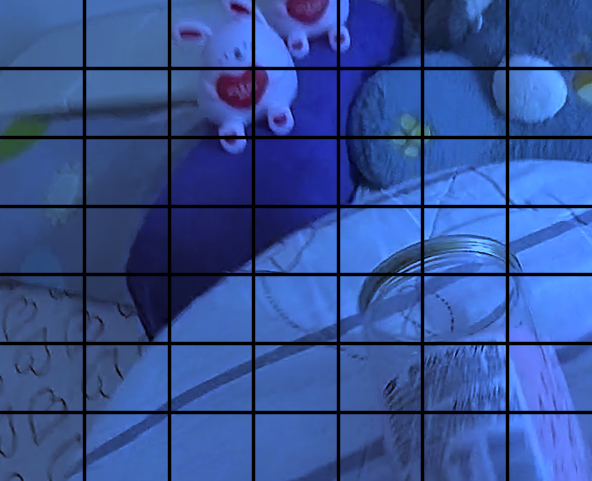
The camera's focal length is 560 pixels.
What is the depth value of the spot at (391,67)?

approx. 73.2 centimetres

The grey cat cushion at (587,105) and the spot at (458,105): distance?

approx. 17.2 centimetres

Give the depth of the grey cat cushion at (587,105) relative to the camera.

approx. 64.6 centimetres

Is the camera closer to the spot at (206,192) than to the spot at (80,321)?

yes

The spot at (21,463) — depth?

approx. 76.3 centimetres

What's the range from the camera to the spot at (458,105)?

approx. 70.1 centimetres

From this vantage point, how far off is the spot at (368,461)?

approx. 21.2 centimetres

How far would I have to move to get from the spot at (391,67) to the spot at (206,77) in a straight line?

approx. 26.5 centimetres

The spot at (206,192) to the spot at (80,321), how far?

approx. 46.9 centimetres

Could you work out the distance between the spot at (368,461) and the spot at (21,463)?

approx. 77.2 centimetres

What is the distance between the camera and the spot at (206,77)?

approx. 60.6 centimetres

